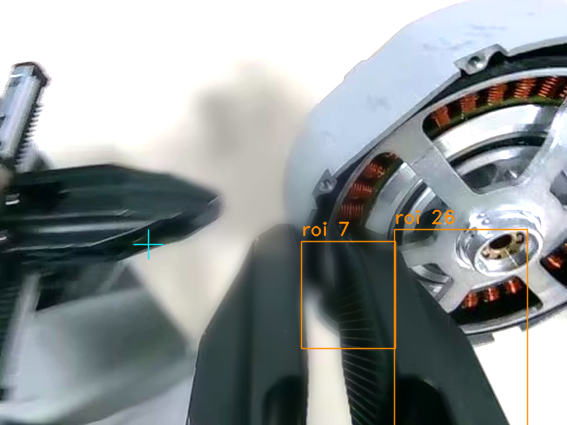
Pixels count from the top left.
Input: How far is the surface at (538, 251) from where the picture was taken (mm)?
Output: 98 millimeters
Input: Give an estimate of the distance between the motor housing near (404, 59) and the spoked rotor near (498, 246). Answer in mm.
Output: 45 millimeters
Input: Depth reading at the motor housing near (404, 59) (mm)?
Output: 84 millimeters
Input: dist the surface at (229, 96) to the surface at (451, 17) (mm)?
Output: 160 millimeters
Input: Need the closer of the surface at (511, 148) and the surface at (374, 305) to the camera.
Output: The surface at (374, 305)
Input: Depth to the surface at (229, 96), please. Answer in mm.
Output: 234 millimeters
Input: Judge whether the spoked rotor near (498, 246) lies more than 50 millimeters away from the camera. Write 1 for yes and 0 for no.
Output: 1
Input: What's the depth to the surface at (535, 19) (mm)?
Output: 78 millimeters
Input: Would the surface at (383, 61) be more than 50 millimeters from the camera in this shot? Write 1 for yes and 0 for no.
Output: 1
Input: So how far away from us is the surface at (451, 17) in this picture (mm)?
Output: 87 millimeters
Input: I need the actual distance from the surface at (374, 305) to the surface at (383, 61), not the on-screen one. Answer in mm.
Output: 47 millimeters
